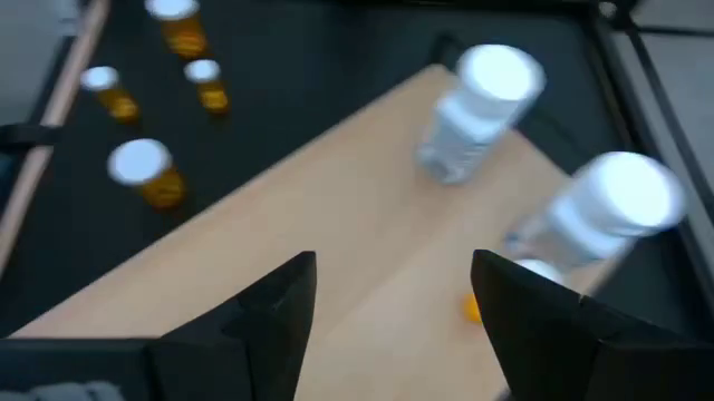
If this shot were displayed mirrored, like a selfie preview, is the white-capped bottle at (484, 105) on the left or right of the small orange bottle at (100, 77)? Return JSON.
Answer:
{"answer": "left"}
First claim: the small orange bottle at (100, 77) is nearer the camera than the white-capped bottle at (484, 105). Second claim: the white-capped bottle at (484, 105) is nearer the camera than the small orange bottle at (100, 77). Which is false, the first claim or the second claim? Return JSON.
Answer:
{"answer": "the first claim"}
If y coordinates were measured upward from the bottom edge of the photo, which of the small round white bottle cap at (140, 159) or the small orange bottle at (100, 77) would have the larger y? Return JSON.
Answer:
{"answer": "the small orange bottle"}
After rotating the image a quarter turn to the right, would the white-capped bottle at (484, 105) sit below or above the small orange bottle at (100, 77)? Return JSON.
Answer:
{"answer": "below"}
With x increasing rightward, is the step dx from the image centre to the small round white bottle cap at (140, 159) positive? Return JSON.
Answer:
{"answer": "no"}
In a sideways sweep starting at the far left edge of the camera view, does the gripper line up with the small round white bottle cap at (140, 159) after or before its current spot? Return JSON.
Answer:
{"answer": "before"}
